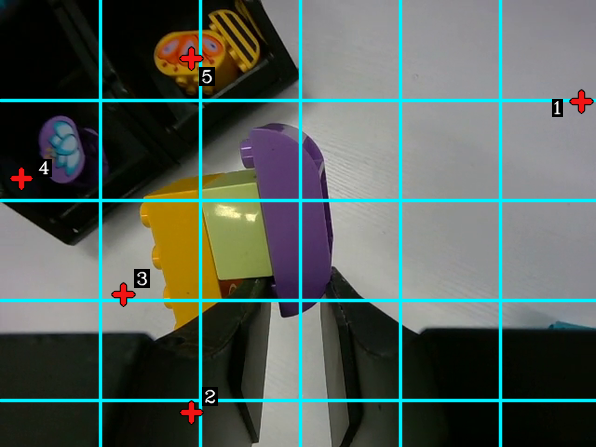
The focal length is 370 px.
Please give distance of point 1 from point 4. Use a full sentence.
The segment joining point 1 and point 4 has a length of 43.1cm.
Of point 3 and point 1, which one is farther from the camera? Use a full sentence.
Of the pair point 1 and point 3, the one farther out is point 3.
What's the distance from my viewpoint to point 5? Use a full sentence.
From where the picture was taken, point 5 is about 29.9cm away.
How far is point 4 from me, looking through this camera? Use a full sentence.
The camera sees point 4 at a depth of 29.3cm.
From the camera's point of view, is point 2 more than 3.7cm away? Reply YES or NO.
YES.
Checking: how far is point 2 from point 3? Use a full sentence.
A string stretched from point 2 to point 3 would measure 30.0cm.
